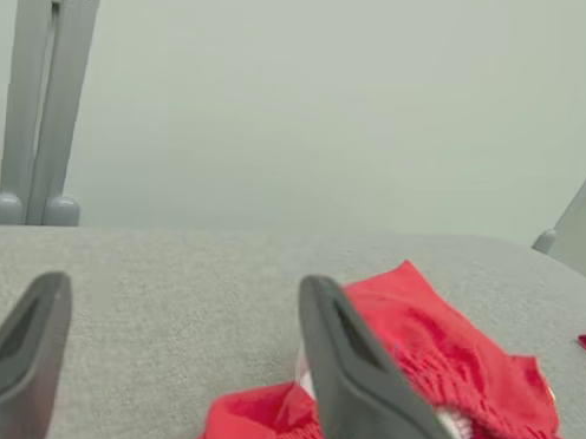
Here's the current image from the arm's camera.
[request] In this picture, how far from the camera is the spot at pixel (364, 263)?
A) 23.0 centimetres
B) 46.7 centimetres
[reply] B)
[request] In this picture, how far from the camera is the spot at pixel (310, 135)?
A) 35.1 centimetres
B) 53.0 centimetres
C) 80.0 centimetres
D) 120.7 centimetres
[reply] C)
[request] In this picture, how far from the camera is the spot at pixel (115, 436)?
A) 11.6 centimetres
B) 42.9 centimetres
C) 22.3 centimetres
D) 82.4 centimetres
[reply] C)
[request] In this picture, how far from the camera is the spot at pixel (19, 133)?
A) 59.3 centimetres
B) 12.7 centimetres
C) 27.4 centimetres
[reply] A)
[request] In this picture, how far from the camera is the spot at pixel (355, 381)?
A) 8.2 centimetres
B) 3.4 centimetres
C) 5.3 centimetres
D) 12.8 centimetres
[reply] A)
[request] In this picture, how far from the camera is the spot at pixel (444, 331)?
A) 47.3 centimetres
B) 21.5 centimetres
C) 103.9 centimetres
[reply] B)
